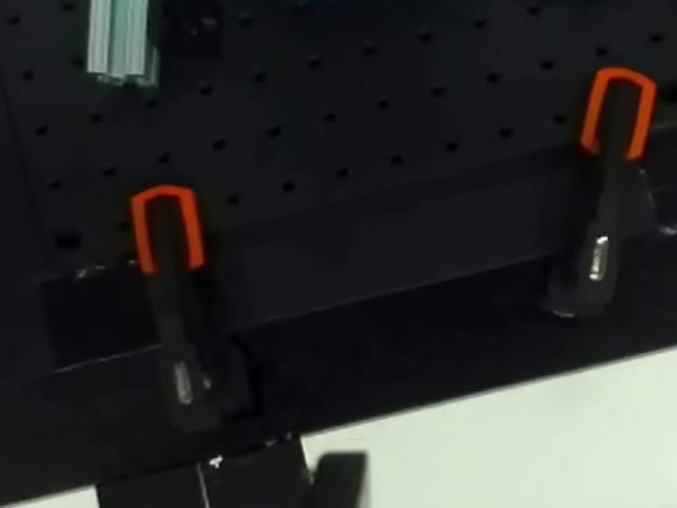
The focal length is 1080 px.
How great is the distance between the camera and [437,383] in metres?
0.564

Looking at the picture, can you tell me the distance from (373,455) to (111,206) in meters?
0.167

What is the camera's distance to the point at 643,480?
0.491m

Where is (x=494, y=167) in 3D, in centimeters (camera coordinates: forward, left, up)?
(49.9, -7.2, 3.9)

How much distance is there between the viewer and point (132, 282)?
51.3 cm

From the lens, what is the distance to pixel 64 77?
52.1cm

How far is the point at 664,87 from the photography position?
494mm

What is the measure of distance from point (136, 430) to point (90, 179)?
3.061ft

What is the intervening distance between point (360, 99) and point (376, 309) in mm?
103

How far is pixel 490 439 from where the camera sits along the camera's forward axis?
19.74 inches

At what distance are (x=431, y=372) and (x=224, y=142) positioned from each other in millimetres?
160

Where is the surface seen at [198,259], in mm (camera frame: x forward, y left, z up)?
(497, 62, -3)

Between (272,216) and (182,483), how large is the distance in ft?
0.443

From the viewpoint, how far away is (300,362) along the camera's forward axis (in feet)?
1.879

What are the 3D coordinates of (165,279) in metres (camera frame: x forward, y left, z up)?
(0.487, 0.075, -0.012)

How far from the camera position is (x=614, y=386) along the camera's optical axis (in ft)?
1.629

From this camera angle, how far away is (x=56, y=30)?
522 millimetres

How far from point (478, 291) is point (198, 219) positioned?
5.68 inches
